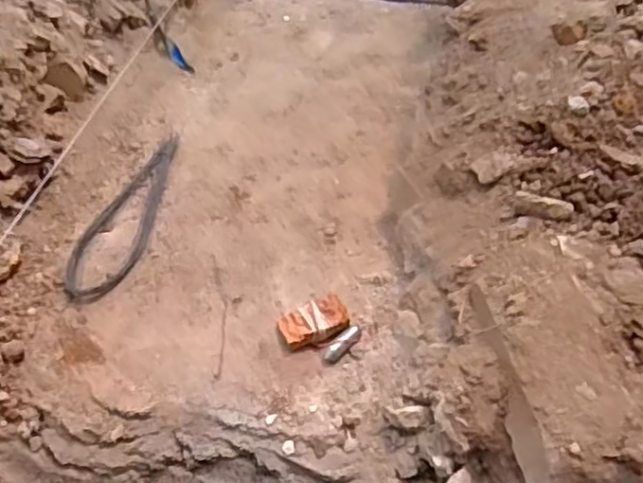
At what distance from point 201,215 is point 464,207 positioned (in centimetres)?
46.7

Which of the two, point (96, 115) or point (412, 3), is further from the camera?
point (412, 3)

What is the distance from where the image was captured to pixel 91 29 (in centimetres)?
145.0

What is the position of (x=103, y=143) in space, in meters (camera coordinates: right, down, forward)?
(-0.424, -0.191, 1.331)

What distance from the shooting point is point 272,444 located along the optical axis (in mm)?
960

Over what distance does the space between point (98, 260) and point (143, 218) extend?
12.5 centimetres

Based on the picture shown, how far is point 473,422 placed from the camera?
875 millimetres

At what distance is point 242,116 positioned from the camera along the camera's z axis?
1472 mm

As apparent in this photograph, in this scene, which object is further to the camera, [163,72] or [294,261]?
[163,72]

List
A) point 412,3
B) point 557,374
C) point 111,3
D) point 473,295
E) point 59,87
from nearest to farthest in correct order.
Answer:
point 557,374, point 473,295, point 59,87, point 111,3, point 412,3

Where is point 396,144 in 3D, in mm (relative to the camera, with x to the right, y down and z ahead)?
(156, -202, 1425)

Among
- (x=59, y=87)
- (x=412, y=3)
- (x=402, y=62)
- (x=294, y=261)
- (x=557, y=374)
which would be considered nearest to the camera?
(x=557, y=374)

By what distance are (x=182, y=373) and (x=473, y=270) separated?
1.477ft

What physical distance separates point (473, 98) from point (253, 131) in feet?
1.576

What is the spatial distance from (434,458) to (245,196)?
1.960ft

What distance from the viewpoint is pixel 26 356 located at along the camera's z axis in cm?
102.0

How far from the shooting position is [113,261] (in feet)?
3.760

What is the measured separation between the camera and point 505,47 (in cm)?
122.2

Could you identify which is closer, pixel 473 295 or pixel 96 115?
pixel 473 295

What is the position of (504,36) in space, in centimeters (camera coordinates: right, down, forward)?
(33.2, -37.2, 124.4)

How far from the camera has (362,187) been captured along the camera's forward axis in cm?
132.0

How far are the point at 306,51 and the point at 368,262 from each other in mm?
732

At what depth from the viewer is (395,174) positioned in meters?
1.300
